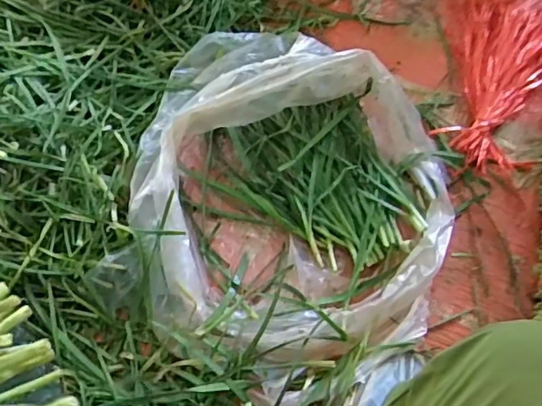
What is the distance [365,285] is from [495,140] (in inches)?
15.20

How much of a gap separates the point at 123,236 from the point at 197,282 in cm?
15.3

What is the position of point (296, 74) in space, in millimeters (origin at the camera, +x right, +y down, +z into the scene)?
(38, -199, 891)

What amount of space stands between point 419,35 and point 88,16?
631 mm

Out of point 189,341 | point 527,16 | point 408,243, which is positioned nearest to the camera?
point 189,341

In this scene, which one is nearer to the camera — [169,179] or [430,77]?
[169,179]

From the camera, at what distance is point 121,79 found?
1011 millimetres

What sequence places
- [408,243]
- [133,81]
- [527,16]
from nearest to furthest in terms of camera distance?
1. [408,243]
2. [133,81]
3. [527,16]

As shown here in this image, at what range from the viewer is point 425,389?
500 mm

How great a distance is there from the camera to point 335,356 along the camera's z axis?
0.809 meters

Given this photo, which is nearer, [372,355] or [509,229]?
[372,355]

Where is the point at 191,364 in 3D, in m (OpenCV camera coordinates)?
(-0.113, 0.230, 0.775)

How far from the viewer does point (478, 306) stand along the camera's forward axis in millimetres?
884

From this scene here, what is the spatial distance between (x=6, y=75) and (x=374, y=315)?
2.296 ft

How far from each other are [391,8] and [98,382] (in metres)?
0.904

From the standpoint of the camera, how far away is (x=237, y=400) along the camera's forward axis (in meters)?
0.765

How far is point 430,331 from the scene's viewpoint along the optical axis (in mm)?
874

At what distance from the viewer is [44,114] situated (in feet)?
2.870

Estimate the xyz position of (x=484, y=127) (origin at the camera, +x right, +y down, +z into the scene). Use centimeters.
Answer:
(36.5, -12.8, 99.1)

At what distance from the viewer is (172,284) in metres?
0.800

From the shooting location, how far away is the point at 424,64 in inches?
42.60

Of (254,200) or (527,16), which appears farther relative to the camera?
(527,16)

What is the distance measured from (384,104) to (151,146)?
39.6cm
